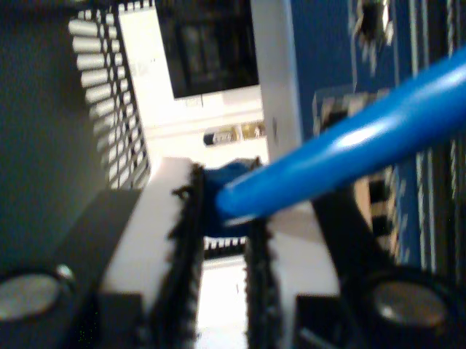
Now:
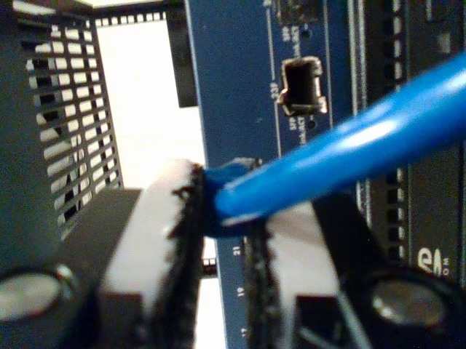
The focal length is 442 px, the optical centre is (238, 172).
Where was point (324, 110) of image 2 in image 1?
[389, 43]
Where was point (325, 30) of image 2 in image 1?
out of view
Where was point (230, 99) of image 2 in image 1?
[314, 36]
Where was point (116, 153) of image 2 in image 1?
[142, 133]
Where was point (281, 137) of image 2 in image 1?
[354, 65]
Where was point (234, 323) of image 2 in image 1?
hidden
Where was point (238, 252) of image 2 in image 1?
hidden
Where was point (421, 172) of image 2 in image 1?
out of view
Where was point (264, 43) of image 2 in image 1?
out of view
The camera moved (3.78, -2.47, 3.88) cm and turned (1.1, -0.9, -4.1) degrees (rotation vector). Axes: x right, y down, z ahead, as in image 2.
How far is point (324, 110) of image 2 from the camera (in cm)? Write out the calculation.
Match in image 1: (389, 43)
Lens distortion: small
With the camera's turn undone = (389, 43) rotated by (-1.1, 0.9, 4.1) degrees = (405, 63)
Disparity in x = 405 - 324 = 81 px
Pixels from centre = 405 - 238 = 167 px
Depth = (focal length · move right - pixels from centre · move ahead) / disparity = (442 · 3.78 - 167 · 3.88) / 81 = (1670.76 - 647.96) / 81 = 1022.8 / 81 = 12.6 cm
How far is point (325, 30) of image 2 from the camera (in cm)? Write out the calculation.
Match in image 1: out of view, so can't triangulate
Depth ≈ 12.8 cm
